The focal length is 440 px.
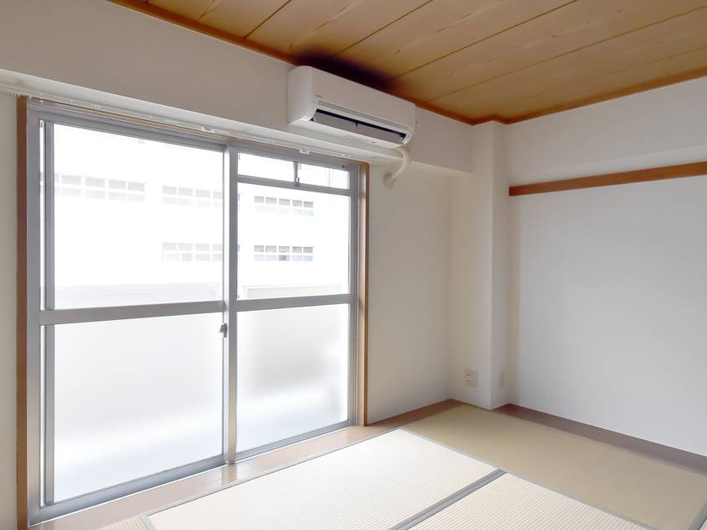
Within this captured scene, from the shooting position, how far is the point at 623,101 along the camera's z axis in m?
2.93

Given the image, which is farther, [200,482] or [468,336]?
[468,336]

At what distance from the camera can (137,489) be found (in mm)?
2297

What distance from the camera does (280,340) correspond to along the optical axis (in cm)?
288

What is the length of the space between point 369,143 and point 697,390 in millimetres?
2635

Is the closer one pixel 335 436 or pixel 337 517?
pixel 337 517

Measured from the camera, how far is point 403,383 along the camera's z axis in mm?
3504

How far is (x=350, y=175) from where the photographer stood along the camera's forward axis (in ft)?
10.6

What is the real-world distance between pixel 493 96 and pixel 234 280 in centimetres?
212

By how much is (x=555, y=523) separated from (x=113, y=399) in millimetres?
2209

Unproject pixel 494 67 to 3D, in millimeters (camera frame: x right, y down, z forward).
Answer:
(815, -1141, 2542)

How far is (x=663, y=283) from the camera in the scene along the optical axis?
295 cm

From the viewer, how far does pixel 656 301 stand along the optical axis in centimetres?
298

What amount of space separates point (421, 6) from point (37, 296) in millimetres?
2139

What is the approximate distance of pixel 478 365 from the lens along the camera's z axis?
12.1 feet

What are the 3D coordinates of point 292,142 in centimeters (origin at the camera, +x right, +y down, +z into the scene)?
(-37, -76, 272)

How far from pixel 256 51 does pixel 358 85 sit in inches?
22.9

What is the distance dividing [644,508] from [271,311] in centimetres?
225

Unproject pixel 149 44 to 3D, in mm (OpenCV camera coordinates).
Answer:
(-930, -1006, 2008)

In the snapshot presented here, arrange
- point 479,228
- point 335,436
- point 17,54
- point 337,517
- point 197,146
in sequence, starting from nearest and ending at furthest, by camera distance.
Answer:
point 17,54
point 337,517
point 197,146
point 335,436
point 479,228

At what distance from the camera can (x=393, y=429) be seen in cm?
314

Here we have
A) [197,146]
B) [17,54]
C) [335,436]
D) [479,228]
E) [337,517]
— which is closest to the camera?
[17,54]
